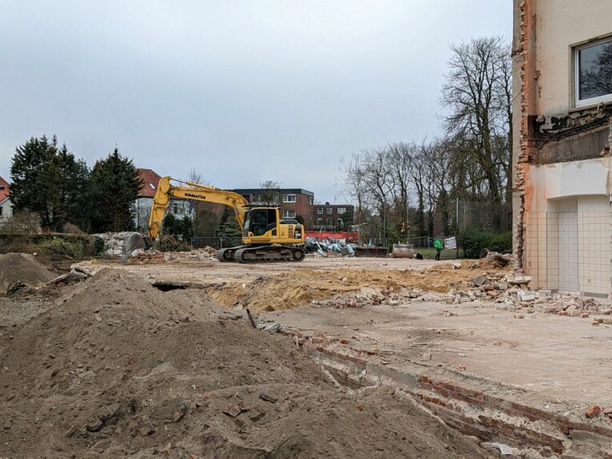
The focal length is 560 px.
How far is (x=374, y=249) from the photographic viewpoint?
1353 inches

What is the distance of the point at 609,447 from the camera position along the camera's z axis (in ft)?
12.6

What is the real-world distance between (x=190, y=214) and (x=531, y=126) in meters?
40.6

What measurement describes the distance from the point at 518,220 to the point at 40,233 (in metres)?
27.0

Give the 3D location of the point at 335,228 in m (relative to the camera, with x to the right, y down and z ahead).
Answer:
(3.40, -0.13, 63.06)

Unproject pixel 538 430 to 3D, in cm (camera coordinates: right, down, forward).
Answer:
(180, 156, 427)

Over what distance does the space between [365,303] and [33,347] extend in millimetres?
6047

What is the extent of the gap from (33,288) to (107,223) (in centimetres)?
2726

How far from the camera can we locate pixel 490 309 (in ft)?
34.5

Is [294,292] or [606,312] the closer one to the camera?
[606,312]

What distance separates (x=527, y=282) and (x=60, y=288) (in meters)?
11.7

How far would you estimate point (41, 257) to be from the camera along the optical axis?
24.7 metres

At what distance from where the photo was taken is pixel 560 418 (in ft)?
13.8

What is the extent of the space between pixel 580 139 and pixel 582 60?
5.90 ft

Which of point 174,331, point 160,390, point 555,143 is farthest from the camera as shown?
point 555,143

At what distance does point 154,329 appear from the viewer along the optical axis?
7083 millimetres

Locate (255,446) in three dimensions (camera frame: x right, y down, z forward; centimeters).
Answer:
(-35, 153, 393)

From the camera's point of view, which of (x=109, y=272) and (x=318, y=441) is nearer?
(x=318, y=441)

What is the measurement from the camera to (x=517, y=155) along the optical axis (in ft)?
41.7

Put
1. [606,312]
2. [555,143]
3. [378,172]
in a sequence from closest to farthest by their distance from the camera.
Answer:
[606,312] < [555,143] < [378,172]

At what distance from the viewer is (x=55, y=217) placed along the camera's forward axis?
132 ft

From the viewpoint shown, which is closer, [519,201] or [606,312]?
[606,312]

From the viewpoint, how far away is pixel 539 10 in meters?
12.5
